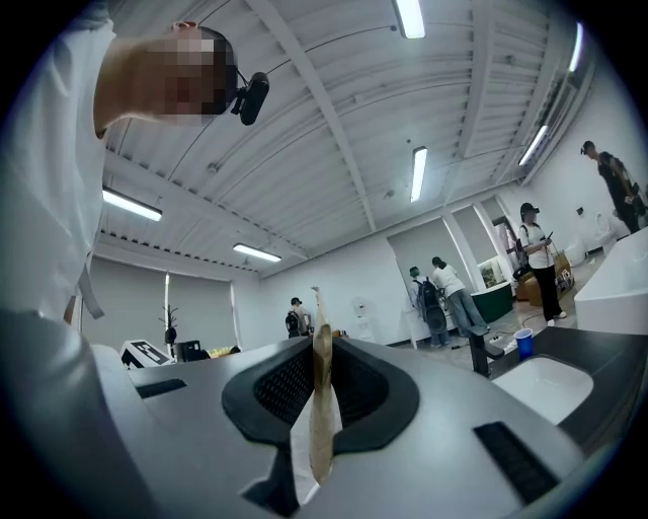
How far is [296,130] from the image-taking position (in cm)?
126.8

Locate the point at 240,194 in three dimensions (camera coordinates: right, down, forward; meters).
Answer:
(-1.143, -0.895, 1.823)

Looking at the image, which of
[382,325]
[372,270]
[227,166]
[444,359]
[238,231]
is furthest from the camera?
[372,270]

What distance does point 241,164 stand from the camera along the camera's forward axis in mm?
1445

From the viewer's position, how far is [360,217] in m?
3.122

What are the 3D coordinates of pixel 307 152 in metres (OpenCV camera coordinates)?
(-0.204, -1.247, 1.551)

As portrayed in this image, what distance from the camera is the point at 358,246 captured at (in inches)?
145.33

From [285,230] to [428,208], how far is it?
3188 mm

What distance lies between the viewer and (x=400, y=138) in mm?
1524

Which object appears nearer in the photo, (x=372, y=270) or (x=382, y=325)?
(x=382, y=325)

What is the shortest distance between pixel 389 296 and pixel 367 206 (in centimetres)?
197.0

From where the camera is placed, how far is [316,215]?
8.935 feet

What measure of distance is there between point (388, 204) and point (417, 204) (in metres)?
0.864

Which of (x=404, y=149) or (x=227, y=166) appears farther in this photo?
(x=404, y=149)

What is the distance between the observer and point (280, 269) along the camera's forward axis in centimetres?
431.1

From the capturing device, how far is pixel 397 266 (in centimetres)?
325.7

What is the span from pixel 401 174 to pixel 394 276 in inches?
81.80

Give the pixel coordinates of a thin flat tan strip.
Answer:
(321, 395)
